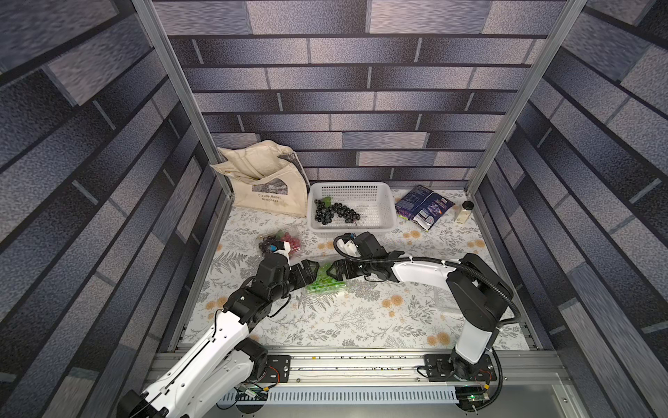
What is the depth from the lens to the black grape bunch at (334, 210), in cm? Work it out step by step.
Real span ≈ 17.6 cm
Edges: (314, 210), (354, 210)
Span in the image = 354 - 314 = 40 px
Focal length ≈ 250 px
Depth = focal length × real span / span in the image = 250 × 17.6 / 40 = 110.0 cm
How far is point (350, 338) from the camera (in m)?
0.814
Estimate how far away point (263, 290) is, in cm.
58.7
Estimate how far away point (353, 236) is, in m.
0.836
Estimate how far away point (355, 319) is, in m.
0.851
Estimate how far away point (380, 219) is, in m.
1.115
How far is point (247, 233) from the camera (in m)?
1.077
